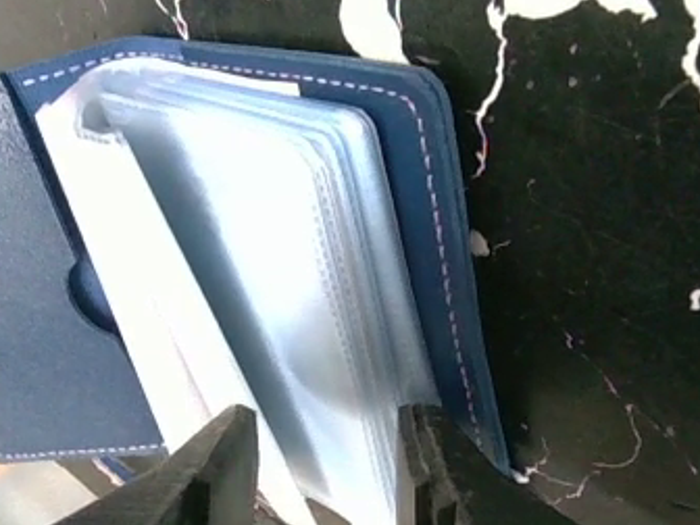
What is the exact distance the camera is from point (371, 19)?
11.8 cm

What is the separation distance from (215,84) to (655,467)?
0.095 m

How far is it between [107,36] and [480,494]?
0.121 metres

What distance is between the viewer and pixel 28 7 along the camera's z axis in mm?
183

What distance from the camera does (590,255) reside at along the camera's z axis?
0.113 metres

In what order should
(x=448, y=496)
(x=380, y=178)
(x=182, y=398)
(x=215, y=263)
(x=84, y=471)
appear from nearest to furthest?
(x=448, y=496), (x=380, y=178), (x=215, y=263), (x=182, y=398), (x=84, y=471)

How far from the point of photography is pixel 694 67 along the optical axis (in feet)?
0.295

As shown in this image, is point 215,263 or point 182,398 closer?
point 215,263

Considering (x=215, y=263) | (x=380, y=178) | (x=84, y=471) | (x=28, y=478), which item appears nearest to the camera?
(x=380, y=178)

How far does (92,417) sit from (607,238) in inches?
5.69

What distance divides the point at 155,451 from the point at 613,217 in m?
0.148

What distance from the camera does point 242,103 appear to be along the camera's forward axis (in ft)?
0.438

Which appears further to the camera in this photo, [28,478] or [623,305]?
[28,478]

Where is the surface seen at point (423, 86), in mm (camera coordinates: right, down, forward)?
(10, -24, 114)

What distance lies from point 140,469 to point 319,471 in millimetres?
188

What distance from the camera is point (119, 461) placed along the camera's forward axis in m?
0.351

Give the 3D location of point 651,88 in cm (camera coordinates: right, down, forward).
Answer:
(3.5, -2.0, 9.5)

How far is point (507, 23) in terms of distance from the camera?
0.339ft

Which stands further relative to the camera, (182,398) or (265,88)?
(182,398)

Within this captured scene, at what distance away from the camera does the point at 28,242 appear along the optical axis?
0.177 metres

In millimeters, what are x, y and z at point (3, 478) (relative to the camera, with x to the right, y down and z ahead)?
(-253, 157, 591)

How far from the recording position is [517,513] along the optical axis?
0.089 m
